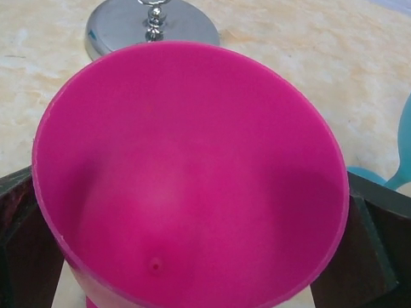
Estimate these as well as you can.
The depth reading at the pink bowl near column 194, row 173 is 5 in.
